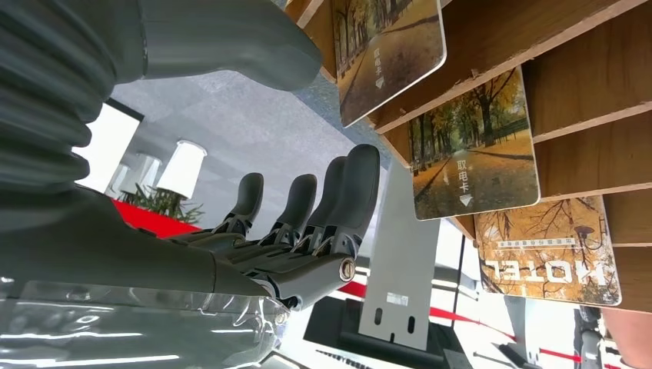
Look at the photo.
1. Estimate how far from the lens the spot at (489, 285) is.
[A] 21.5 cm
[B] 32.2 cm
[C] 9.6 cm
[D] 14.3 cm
D
